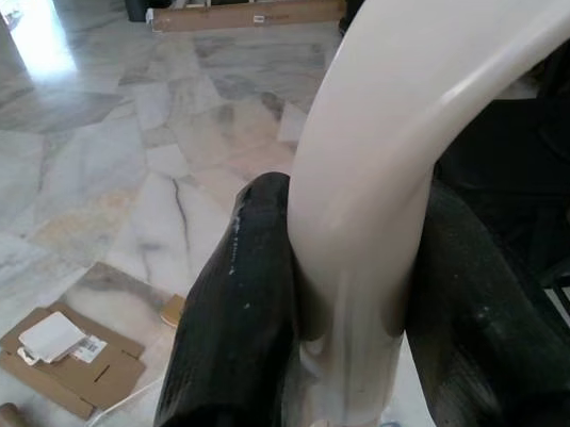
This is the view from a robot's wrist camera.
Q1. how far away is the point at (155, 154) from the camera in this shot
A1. Close to 1.249 m.

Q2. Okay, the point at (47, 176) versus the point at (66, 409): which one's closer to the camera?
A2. It's the point at (66, 409).

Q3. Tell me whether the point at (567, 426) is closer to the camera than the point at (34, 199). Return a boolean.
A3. true

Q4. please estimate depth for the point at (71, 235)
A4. Approximately 1.030 m.

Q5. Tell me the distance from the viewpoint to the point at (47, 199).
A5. Roughly 1.127 m.

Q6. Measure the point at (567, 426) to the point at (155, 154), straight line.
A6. I get 1.274 m.

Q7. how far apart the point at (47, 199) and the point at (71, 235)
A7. Best guess: 0.175 m.

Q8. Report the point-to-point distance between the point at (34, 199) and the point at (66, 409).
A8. 0.608 m or so.

